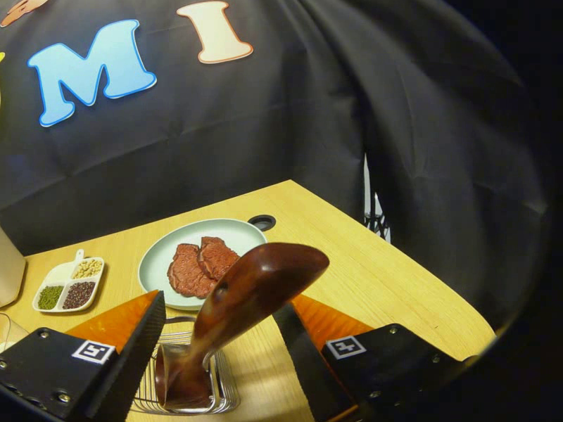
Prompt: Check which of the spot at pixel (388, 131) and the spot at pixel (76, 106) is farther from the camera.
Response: the spot at pixel (388, 131)

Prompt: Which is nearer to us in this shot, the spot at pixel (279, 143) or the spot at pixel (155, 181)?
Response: the spot at pixel (155, 181)

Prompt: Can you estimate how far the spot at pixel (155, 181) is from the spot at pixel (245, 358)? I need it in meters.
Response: 0.522 m

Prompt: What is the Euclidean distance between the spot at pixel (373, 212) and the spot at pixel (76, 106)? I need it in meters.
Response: 1.007 m

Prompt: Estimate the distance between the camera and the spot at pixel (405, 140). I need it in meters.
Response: 0.540 m

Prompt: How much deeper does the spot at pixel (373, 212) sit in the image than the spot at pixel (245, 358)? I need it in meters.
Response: 0.610 m

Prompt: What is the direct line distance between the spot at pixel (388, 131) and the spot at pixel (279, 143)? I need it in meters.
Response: 0.325 m

